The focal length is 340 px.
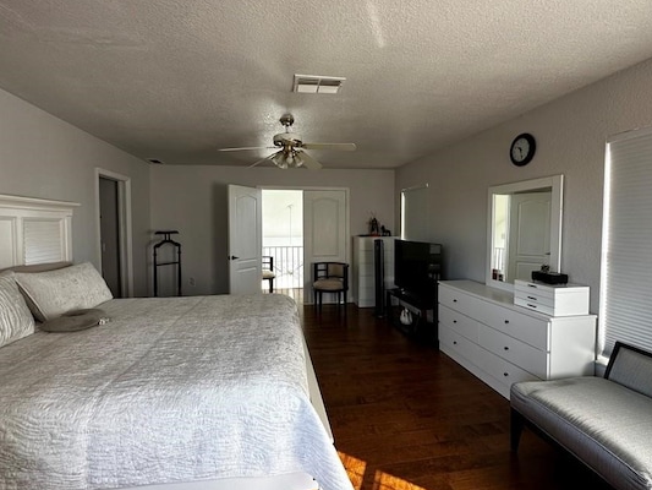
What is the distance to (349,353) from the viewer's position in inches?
147

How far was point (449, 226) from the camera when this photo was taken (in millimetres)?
4299

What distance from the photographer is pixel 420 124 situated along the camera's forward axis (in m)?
3.30

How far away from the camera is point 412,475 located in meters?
1.93

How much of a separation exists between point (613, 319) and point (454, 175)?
234 centimetres

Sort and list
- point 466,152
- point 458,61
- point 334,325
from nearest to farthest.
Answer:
point 458,61 → point 466,152 → point 334,325

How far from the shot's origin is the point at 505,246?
131 inches

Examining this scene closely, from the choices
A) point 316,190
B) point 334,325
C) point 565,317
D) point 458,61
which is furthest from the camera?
point 316,190

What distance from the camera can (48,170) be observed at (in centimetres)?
290

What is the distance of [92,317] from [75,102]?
1.69 metres

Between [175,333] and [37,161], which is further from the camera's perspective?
[37,161]

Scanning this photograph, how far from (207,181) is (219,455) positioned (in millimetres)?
4816

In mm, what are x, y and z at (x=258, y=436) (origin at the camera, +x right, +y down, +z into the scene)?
(-274, 778, 1412)

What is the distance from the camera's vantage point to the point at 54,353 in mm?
1732

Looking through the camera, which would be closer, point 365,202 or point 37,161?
point 37,161

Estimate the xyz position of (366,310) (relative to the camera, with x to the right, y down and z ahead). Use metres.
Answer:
(0.67, 1.07, 5.68)

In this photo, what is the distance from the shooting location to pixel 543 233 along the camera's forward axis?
2.90m

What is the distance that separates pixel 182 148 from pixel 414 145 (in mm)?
2891

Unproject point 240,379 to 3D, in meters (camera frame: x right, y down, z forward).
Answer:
(-0.37, 0.57, 1.48)

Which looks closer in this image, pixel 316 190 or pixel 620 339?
pixel 620 339

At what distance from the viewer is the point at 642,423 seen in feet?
5.40

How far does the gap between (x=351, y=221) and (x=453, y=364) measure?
3.19m

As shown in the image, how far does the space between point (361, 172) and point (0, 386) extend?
536 centimetres
